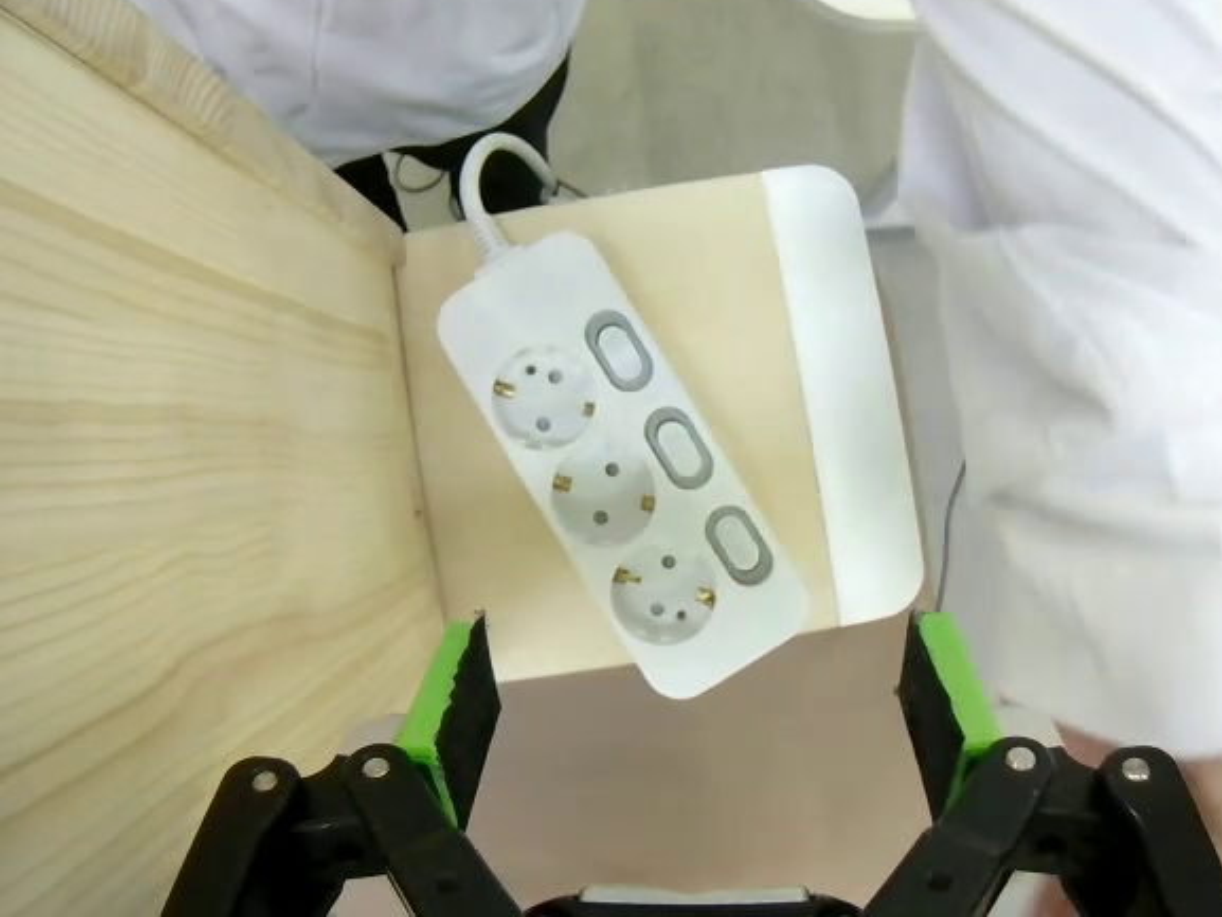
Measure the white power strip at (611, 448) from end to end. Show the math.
Real size: about 18.0 cm
Edges: (495, 261), (745, 665)
Size in the image = sqrt((745 - 495)^2 + (665 - 261)^2) = 475 px
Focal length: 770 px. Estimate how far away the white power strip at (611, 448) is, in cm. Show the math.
Distance = focal length * real size / size in the image = 770 * 18.0 / 475 = 29.2 cm
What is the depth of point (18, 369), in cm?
9.1
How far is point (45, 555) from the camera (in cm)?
9.3
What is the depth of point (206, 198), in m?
0.161
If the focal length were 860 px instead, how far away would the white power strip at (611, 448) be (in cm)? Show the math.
Distance = focal length * real size / size in the image = 860 * 18.0 / 475 = 32.6 cm
